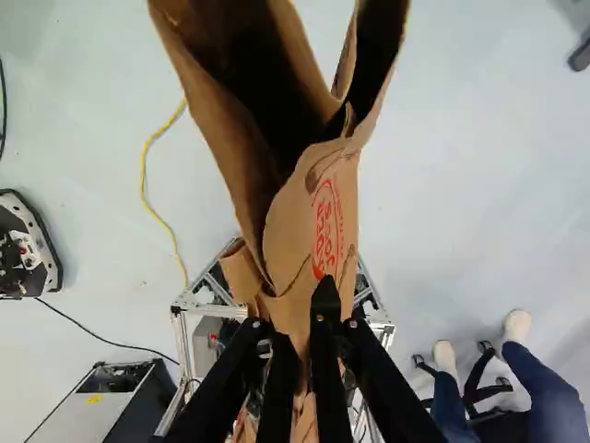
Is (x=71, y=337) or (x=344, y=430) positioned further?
(x=71, y=337)

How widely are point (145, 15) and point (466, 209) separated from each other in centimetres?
148.8

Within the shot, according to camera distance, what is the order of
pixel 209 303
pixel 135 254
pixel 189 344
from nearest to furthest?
pixel 209 303
pixel 189 344
pixel 135 254

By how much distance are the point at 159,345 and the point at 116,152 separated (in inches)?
43.10

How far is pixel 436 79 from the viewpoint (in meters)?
0.816

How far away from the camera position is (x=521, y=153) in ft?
2.930

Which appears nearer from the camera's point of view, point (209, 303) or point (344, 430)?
point (344, 430)

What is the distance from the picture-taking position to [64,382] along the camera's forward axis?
4.781 ft

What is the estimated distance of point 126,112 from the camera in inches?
34.76

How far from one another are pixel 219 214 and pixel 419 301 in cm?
111.3

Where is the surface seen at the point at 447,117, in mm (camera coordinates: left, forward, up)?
(-570, 861, 452)

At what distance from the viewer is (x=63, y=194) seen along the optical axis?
1.009 metres

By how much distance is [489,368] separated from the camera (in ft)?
4.241

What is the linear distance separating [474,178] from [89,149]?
167.8 centimetres

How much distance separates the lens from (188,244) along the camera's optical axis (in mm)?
1080

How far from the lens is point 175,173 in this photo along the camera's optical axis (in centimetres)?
96.5

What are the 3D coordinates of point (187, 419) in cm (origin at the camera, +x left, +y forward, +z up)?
(4.4, 8.1, -7.1)

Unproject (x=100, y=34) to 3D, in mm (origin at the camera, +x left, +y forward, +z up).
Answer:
(772, 787, 750)

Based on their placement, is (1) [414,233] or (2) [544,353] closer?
(1) [414,233]

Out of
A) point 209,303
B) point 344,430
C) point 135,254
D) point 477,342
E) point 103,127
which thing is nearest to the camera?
point 344,430

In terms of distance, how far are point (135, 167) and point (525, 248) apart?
73.15 inches

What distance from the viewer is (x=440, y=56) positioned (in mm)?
789

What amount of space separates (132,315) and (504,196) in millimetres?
1991
